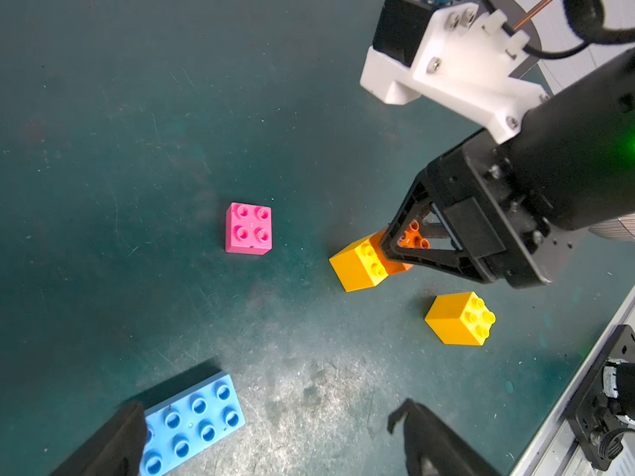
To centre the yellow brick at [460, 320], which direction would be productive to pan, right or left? Right
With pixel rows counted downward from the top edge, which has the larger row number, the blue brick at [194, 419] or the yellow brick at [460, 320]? The blue brick
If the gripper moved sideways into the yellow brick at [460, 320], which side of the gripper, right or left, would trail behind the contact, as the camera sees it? Left
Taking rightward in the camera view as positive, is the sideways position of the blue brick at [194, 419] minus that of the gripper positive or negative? Negative
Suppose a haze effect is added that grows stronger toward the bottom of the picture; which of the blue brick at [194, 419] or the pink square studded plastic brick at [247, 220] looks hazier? The blue brick
